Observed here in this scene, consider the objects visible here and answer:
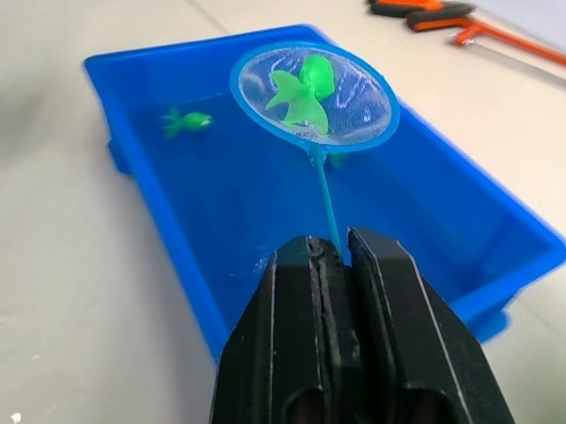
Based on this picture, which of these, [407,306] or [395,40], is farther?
[395,40]

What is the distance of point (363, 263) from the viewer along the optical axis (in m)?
0.074

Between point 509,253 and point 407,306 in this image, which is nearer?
point 407,306

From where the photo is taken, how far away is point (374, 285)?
2.69 inches

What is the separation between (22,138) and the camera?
0.387m

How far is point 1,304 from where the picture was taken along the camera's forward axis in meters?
0.280

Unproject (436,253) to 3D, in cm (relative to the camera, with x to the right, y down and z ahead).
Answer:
(10.1, 2.7, 28.9)

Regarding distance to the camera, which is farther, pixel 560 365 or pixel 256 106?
pixel 560 365

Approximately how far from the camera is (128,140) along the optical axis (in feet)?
0.946

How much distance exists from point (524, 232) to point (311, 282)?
9.10 inches

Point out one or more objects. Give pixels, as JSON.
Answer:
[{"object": "round blue-hooped mesh net", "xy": [312, 86]}]

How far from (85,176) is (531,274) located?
0.318 metres

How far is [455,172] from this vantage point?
28.9 centimetres

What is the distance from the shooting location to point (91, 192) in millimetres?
345

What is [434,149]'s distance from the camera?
30.0 centimetres

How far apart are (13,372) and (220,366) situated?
0.243 metres

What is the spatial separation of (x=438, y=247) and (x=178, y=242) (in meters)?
0.168

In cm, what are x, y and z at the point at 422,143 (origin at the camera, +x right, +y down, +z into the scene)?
(9.8, -4.8, 30.7)
